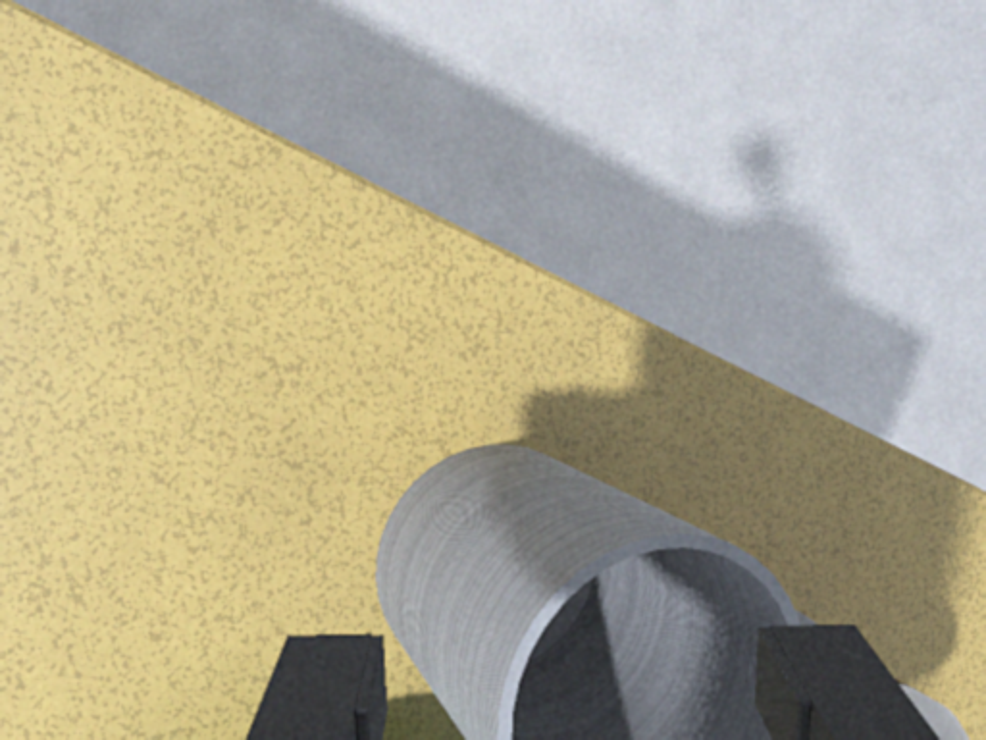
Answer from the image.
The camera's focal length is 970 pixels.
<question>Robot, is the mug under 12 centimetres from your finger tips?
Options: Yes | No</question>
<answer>No</answer>
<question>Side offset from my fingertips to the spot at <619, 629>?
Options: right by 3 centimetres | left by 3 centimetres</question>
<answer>right by 3 centimetres</answer>
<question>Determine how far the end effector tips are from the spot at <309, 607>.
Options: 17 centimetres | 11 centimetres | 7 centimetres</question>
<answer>17 centimetres</answer>
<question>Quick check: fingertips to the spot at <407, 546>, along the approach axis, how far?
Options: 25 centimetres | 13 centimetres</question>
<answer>13 centimetres</answer>
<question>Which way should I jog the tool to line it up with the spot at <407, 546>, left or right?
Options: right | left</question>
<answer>left</answer>
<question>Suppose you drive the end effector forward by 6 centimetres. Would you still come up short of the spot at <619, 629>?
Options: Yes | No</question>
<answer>Yes</answer>
